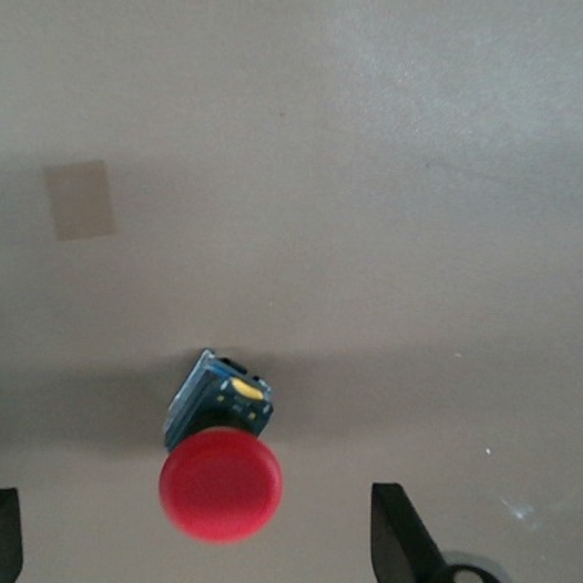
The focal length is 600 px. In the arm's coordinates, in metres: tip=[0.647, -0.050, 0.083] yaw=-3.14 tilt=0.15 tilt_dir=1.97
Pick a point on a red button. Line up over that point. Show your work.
Red button: pixel (221, 468)
Going straight down, the gripper lands at: (199, 467)
Offset right in the image ≈ 0.006 m
Offset up in the image ≈ -0.001 m
Image right, in the arm's axes = (cos(yaw), sin(yaw)) = (cos(-3.14), sin(-3.14)) = (-1.000, -0.002)
Image up, in the arm's axes = (-sin(yaw), cos(yaw)) = (0.002, -1.000)
Move = offset right × image right + offset up × image up = 0.006 × (-1.000, -0.002) + (-0.001) × (0.002, -1.000) = (-0.006, 0.001) m
New position = tip + move = (0.647, -0.050) + (-0.006, 0.001) = (0.641, -0.049) m
Distance to move = √((-0.006)² + 0.001²) = 0.006 m
Lined up to begin with (within 0.02 m)? 0.006 < 0.02, so yes
